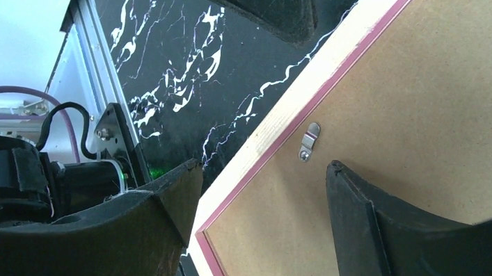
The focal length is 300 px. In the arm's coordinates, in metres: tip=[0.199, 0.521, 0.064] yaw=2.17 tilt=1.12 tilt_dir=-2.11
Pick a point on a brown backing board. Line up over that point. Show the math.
Brown backing board: at (443, 117)
Spot straight below the gripper: (299, 164)
Gap right in the image ≈ 0.075 m
Gap up in the image ≈ 0.021 m
Image right, in the arm's axes = (cos(yaw), sin(yaw)) = (cos(2.17), sin(2.17)) = (-0.564, 0.826)
Image up, in the arm's axes = (-sin(yaw), cos(yaw)) = (-0.826, -0.564)
Move = gap right · image right + gap up · image up = 0.075 · (-0.564, 0.826) + 0.021 · (-0.826, -0.564) = (-0.060, 0.050) m
New position = tip + move = (0.199, 0.521) + (-0.060, 0.050) = (0.139, 0.571) m
Length of the move = √((-0.060)² + 0.050²) = 0.078 m
Lined up already (within 0.02 m)? 0.078 ≥ 0.02, so no
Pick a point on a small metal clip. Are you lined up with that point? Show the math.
Small metal clip: at (308, 140)
Spot straight below the gripper: (299, 164)
Gap right in the image ≈ 0.008 m
Gap up in the image ≈ 0.013 m
Image right, in the arm's axes = (cos(yaw), sin(yaw)) = (cos(2.17), sin(2.17)) = (-0.564, 0.826)
Image up, in the arm's axes = (-sin(yaw), cos(yaw)) = (-0.826, -0.564)
Move = gap right · image right + gap up · image up = 0.008 · (-0.564, 0.826) + 0.013 · (-0.826, -0.564) = (-0.015, -0.001) m
New position = tip + move = (0.199, 0.521) + (-0.015, -0.001) = (0.184, 0.520) m
Length of the move = √((-0.015)² + (-0.001)²) = 0.015 m
Lined up (within 0.02 m)? 0.015 < 0.02, so yes
